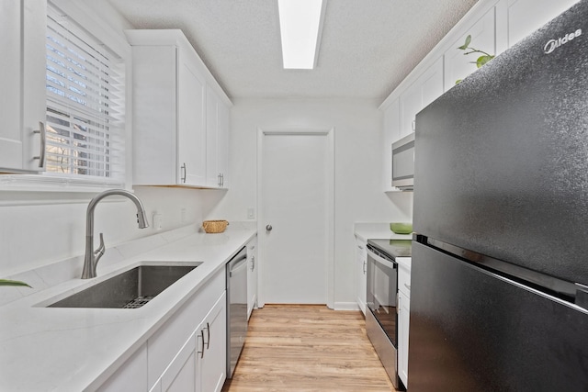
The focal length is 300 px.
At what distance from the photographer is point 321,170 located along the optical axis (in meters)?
3.34

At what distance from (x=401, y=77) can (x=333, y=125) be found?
2.71 ft

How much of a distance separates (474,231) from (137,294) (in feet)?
5.42

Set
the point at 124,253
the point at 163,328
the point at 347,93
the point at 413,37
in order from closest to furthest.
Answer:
the point at 163,328 < the point at 124,253 < the point at 413,37 < the point at 347,93

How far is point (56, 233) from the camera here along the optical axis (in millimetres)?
1280

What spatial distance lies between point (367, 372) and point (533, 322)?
1941 mm

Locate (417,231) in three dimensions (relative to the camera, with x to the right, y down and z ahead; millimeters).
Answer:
(373, 108, 892)

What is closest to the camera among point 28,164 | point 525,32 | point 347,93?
point 28,164

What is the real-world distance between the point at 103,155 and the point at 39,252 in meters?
0.61

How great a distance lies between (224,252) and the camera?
6.30 feet

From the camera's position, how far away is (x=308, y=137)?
131 inches

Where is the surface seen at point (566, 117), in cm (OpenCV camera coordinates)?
(36, -11, 39)

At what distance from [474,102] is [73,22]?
67.9 inches

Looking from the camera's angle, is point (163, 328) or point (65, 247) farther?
point (65, 247)

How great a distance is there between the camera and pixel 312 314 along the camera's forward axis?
307 centimetres

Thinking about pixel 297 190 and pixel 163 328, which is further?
pixel 297 190

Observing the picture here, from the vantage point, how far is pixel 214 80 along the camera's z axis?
2.45 m

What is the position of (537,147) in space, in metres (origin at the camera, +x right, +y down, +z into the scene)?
(0.36, -0.07, 0.44)

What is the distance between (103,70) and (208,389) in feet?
5.82

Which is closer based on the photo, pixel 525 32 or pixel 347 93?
pixel 525 32

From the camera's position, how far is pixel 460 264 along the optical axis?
0.64m

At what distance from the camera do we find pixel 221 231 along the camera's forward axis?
2982mm

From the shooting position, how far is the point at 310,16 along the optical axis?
1855 mm
